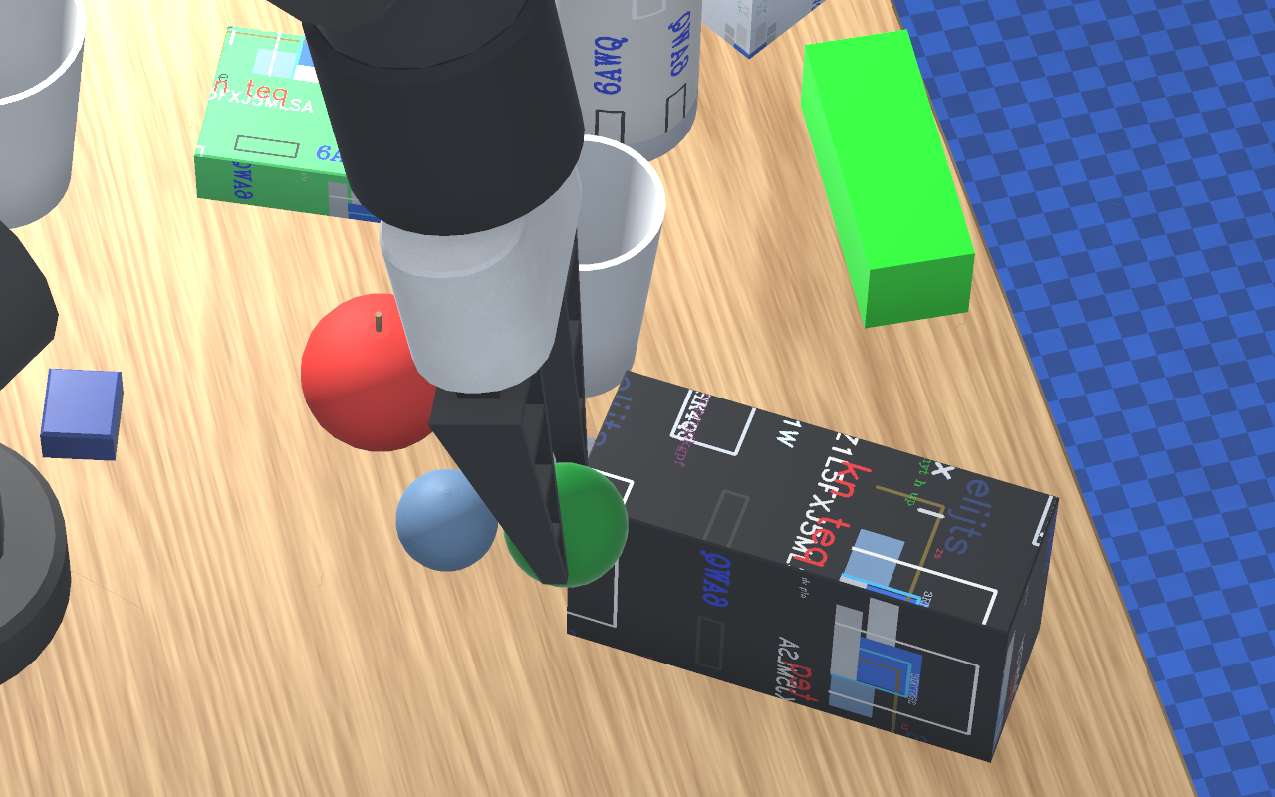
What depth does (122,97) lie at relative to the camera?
2.22m

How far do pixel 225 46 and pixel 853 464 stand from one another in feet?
1.17

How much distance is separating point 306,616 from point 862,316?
0.26 m

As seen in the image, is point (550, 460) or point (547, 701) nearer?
point (550, 460)

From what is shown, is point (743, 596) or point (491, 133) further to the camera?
point (743, 596)

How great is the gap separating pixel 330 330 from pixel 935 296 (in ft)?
0.82

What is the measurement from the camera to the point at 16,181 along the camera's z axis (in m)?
2.15

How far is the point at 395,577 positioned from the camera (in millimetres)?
2088

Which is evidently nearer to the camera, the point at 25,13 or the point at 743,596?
the point at 743,596

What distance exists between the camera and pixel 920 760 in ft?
6.71

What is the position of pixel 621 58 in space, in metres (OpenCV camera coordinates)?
(-0.007, -0.137, 2.149)

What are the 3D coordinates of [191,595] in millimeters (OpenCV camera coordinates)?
(-173, 77, 2082)

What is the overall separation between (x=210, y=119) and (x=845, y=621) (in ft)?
1.20

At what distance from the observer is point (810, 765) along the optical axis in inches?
80.40

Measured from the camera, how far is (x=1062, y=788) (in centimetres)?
203.8

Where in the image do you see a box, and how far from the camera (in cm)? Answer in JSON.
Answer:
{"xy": [818, 566], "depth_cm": 198.4}

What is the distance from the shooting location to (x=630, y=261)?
2059 millimetres

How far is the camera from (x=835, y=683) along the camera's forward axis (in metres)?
2.04
